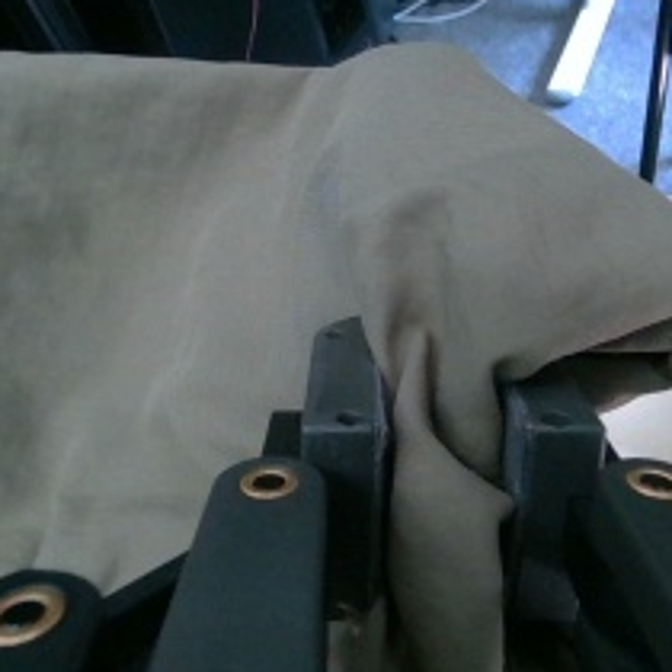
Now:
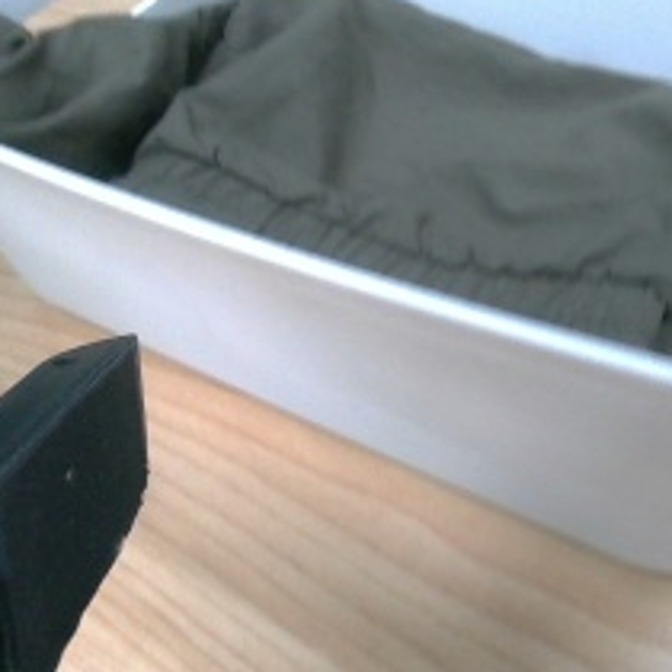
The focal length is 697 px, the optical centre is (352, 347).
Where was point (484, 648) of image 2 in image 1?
out of view
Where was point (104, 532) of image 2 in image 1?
on the gripper
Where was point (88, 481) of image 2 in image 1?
on the gripper
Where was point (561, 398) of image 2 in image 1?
out of view
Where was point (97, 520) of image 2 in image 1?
on the gripper
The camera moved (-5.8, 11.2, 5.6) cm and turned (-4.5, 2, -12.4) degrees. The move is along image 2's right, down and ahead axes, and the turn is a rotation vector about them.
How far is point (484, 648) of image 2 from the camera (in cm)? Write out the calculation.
Same point in image 1: out of view, so can't triangulate
Estimated depth: about 17.2 cm
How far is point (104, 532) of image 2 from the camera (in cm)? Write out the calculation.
Same point in image 1: it moves with the camera, so can't triangulate
Estimated depth: about 8.0 cm
